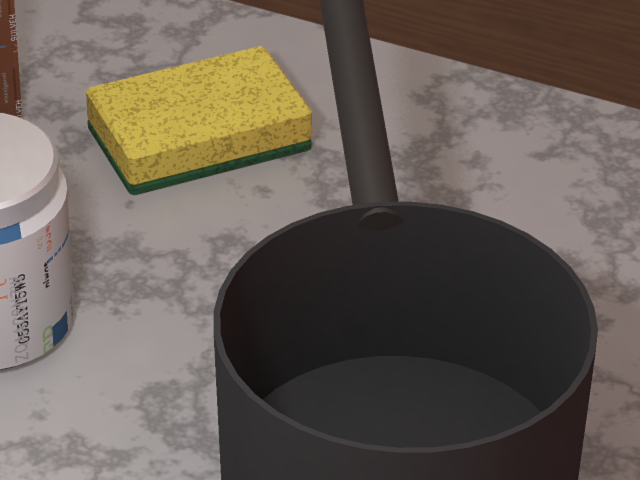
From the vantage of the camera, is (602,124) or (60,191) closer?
(60,191)

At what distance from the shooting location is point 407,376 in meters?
1.304

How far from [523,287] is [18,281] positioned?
23.7 centimetres

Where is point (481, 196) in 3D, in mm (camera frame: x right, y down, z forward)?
(85, -23, 1420)

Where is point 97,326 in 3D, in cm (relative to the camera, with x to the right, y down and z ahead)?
(-11.0, 4.3, 133.5)

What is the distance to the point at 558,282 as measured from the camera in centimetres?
123.4

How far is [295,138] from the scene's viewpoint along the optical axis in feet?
4.720

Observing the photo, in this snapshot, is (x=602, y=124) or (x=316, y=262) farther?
(x=602, y=124)

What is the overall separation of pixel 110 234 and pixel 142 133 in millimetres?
60

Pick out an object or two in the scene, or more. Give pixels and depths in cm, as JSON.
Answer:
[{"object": "pot", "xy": [398, 329], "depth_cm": 130.5}]

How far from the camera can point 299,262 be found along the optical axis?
126.1 cm

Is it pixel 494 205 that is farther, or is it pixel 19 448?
pixel 494 205

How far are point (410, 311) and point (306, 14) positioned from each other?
1.670 m

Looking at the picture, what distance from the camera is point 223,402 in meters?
1.191

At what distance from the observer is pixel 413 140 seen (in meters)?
1.457

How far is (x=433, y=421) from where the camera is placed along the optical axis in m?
1.279

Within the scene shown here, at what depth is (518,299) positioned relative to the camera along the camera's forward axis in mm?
1266
